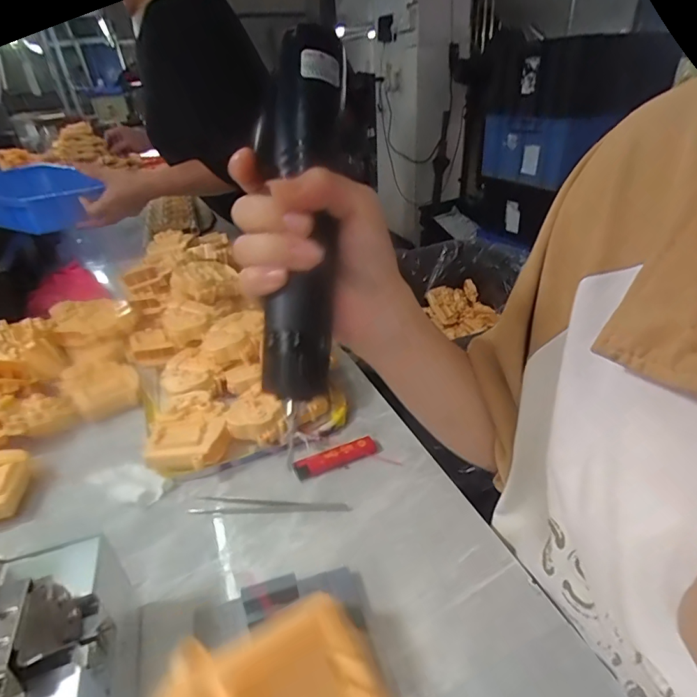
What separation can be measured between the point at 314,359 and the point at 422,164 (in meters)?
2.75

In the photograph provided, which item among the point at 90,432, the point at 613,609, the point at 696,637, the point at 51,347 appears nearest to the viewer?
the point at 696,637

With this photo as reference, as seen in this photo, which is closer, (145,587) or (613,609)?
(613,609)

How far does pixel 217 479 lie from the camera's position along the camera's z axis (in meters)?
0.42

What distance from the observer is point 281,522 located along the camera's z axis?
369mm

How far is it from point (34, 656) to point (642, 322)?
0.31 metres

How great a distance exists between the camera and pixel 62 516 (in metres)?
0.39

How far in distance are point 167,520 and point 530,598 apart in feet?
0.95

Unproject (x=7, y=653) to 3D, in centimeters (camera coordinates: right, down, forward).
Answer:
(-15.2, 13.6, 19.9)

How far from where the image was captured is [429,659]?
0.28m

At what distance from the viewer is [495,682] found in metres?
0.27

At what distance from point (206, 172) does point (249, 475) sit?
62.8 centimetres

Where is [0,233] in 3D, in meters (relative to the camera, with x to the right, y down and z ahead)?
(-0.666, -0.220, 0.855)

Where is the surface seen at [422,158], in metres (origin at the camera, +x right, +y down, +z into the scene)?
(0.441, -1.136, 2.673)

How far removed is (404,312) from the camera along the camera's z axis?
0.825 ft

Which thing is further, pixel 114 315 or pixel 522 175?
pixel 522 175

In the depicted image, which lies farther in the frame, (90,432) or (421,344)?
(90,432)

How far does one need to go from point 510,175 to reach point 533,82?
0.32 metres

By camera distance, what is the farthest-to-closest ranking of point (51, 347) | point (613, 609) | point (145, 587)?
point (51, 347) > point (145, 587) > point (613, 609)

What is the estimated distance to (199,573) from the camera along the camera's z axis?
336mm

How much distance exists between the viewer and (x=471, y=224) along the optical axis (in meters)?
2.47

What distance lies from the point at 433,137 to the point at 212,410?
103.11 inches

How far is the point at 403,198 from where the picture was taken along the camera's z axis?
2.69 m
